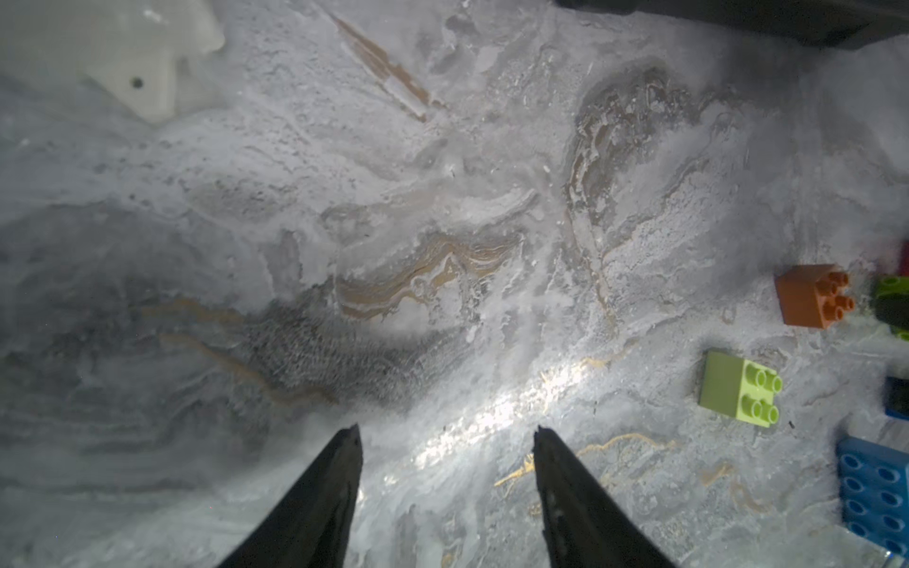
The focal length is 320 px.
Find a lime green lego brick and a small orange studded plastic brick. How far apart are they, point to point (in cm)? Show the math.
Lime green lego brick: pixel (740, 387), depth ≈ 17.6 cm
Small orange studded plastic brick: pixel (815, 304), depth ≈ 20.3 cm
Offset across the image ≈ 8.4 cm
Depth offset = 20.3 − 17.6 = 2.7 cm
Distance = √(offset across the image² + depth offset²) = √(8.4² + 2.7²) = 8.8 cm
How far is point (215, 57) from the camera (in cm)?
11.2
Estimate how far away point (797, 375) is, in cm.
22.5
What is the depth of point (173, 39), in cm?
10.7
